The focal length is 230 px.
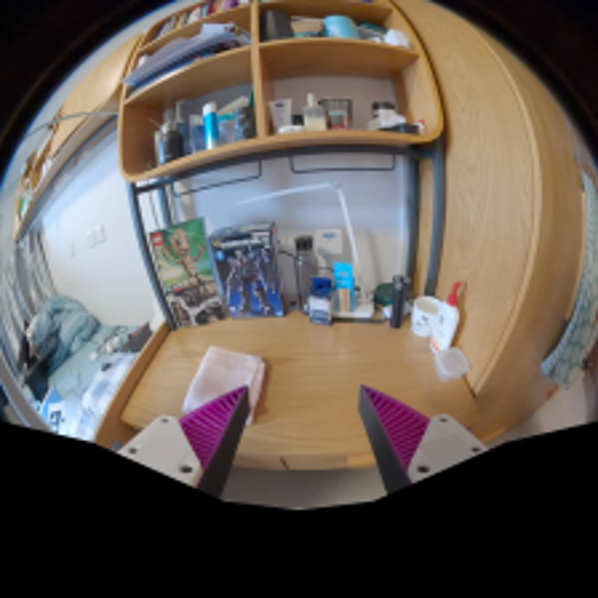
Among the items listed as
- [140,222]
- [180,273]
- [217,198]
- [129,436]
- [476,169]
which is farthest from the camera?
[217,198]

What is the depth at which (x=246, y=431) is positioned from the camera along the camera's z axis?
0.436 meters

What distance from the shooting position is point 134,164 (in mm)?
473

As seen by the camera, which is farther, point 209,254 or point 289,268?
point 289,268

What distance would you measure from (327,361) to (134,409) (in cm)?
56.5

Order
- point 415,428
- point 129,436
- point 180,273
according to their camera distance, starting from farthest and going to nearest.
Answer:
point 180,273, point 129,436, point 415,428

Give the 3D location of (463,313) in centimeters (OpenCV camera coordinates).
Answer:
(42.4, 4.0, 49.5)

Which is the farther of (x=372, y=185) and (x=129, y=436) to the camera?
(x=372, y=185)

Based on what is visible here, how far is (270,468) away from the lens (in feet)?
1.502

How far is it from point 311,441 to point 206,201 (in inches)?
32.29

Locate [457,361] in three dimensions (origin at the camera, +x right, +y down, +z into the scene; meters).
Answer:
(0.393, 0.158, 0.466)

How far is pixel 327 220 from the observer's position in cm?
78.2

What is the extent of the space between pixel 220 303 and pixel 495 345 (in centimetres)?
82.2

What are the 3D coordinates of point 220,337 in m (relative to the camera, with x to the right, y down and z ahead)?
(-0.259, 0.129, 0.727)

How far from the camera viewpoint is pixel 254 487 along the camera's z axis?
860mm

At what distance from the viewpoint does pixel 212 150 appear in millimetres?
435

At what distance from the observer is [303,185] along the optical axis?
72.5 cm

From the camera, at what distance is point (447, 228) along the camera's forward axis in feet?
1.744

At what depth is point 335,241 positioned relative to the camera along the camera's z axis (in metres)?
0.777

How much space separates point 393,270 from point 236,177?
0.684 metres

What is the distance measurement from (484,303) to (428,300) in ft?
0.767

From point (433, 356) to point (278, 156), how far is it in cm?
70.1

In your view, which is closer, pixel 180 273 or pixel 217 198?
pixel 180 273
